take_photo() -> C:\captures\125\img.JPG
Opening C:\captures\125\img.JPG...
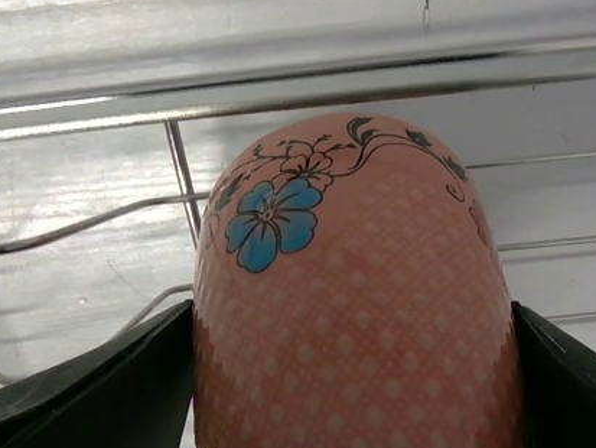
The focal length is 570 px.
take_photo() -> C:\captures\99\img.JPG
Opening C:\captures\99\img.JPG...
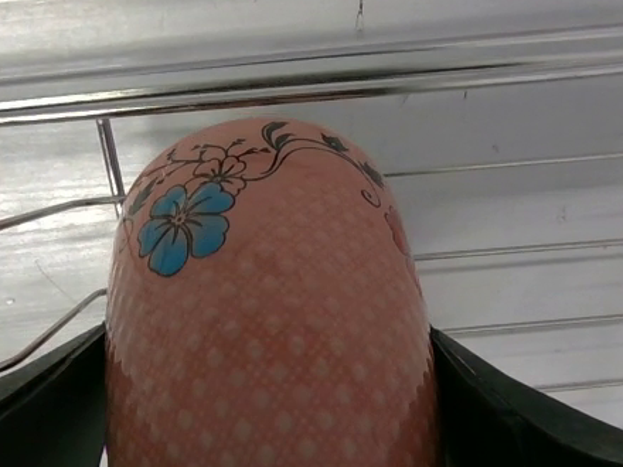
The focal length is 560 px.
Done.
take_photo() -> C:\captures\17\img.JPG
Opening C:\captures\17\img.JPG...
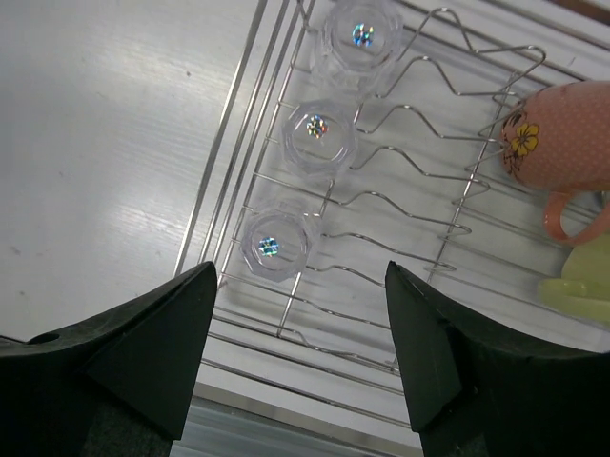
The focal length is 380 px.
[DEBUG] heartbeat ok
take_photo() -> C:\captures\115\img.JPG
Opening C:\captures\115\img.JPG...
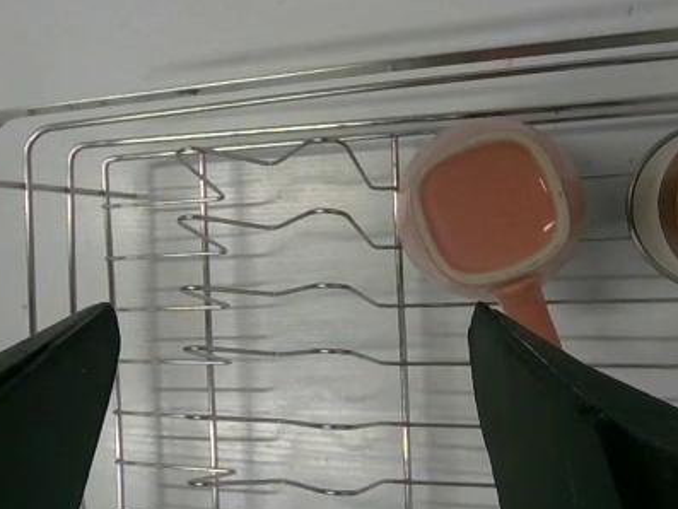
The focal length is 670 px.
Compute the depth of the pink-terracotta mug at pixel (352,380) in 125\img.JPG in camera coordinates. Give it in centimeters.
9.0
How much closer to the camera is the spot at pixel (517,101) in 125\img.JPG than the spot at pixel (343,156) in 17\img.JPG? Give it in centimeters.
5.3
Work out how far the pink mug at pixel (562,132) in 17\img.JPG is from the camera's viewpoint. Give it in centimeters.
23.9
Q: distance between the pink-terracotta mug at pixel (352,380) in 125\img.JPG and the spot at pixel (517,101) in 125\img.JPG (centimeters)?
13.1
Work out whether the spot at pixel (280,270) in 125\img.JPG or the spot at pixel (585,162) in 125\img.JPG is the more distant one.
spot at pixel (585,162) in 125\img.JPG
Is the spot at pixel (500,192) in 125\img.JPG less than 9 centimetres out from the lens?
Nope
